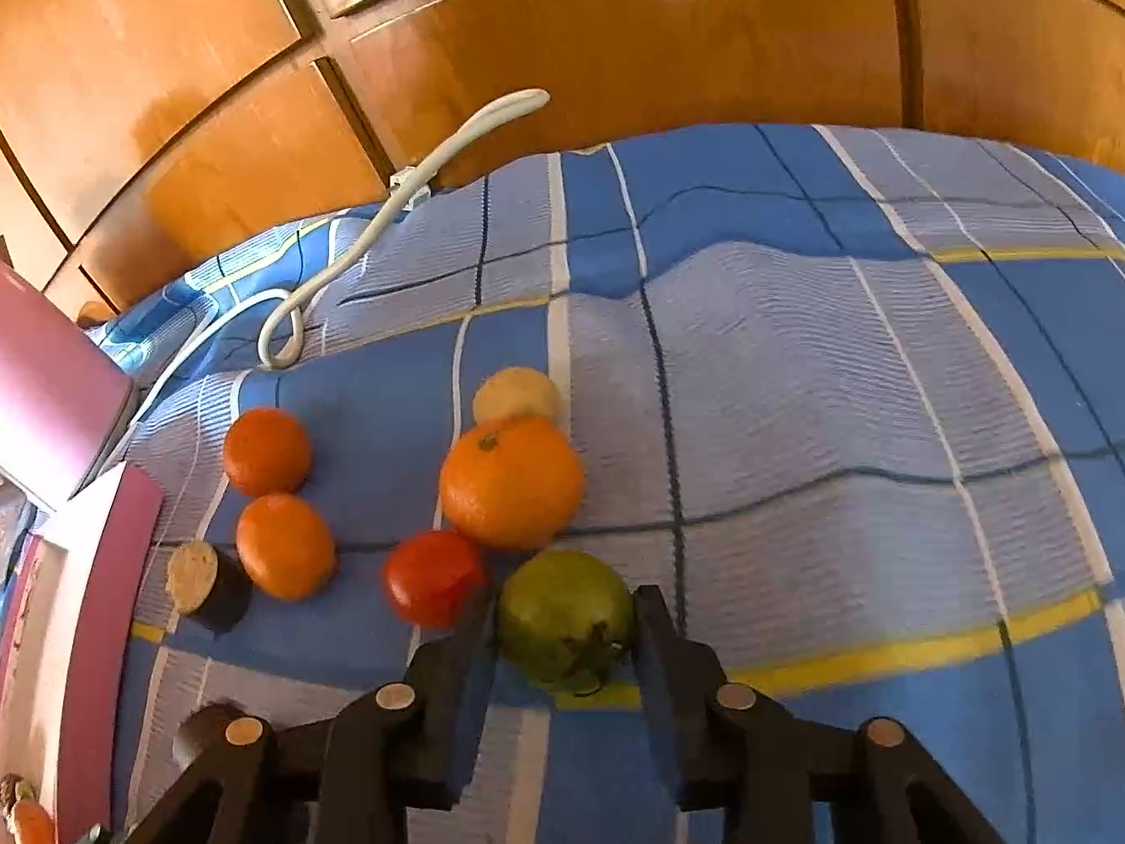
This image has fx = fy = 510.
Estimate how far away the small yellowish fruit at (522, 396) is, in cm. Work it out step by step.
Physical span ≈ 2.9 cm
Endpoints: (474, 395), (563, 398)
Apparent span = √((563 - 474)² + (398 - 395)²) = 89 px
Depth = focal length × physical span / apparent span = 510 × 2.9 / 89 = 16.6 cm
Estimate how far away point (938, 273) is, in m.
0.162
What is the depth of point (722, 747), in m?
0.068
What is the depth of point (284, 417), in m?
0.186
